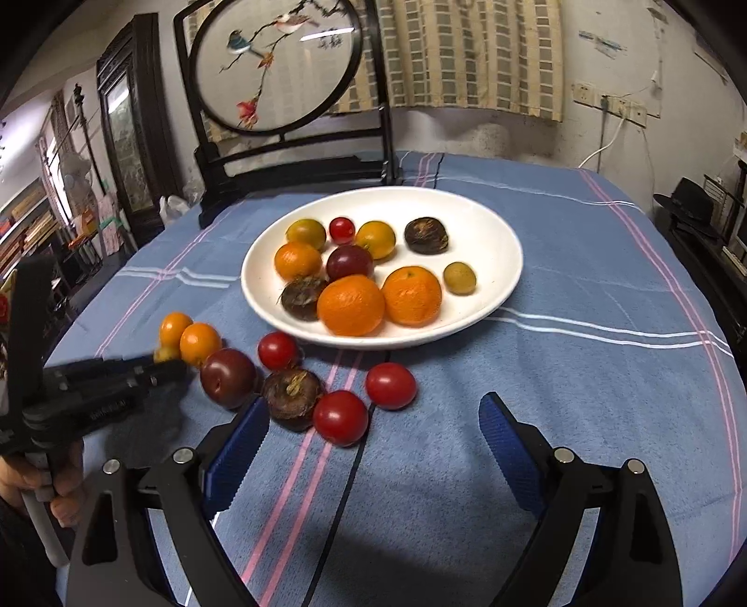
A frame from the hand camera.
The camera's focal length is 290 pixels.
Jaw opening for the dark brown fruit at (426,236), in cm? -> 4.1
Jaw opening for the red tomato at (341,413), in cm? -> 3.0
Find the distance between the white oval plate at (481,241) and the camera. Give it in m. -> 0.267
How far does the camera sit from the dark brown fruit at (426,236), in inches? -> 10.2
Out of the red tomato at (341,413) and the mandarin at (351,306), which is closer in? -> red tomato
